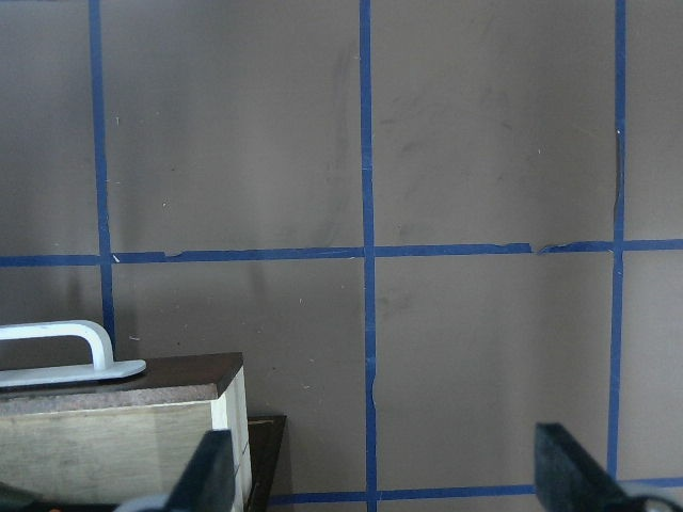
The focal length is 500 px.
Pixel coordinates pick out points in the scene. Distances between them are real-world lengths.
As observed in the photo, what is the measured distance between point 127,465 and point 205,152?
0.27 meters

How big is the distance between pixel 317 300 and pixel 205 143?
17.7 centimetres

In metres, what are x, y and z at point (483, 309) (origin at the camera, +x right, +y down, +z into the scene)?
(0.135, 0.050, 0.473)

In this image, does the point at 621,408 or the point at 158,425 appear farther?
the point at 621,408

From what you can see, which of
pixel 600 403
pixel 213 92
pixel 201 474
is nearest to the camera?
pixel 201 474

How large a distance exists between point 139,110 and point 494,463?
0.47 m

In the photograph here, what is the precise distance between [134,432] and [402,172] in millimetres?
307

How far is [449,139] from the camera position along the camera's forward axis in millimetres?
459

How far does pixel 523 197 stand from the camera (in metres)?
0.47

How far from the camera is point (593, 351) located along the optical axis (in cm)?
48.0

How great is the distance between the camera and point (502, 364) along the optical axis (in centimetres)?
47.8

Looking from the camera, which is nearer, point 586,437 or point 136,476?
point 136,476

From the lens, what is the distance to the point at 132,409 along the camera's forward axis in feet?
1.13

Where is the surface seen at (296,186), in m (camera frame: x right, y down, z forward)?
(-0.043, -0.067, 0.458)

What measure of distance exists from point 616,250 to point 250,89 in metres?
0.38

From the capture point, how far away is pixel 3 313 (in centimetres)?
45.8

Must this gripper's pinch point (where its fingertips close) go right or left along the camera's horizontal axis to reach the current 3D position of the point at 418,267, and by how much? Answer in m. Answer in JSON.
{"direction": "right", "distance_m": 0.059}

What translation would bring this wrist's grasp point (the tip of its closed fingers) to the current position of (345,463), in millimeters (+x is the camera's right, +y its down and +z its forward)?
(-10, 142, 320)

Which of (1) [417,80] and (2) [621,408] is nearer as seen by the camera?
(1) [417,80]

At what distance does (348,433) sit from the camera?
1.569 ft

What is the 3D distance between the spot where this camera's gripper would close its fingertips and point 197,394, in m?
0.20

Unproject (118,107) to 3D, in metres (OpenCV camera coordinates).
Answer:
(-0.202, -0.136, 0.447)

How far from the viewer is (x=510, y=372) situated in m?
0.48

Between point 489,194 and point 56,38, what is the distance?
0.42 meters

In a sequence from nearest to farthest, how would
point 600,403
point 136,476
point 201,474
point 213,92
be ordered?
1. point 201,474
2. point 136,476
3. point 213,92
4. point 600,403

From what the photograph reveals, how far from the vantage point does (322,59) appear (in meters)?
0.45

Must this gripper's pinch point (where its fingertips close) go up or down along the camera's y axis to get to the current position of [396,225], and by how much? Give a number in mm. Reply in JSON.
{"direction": "up", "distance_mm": 88}
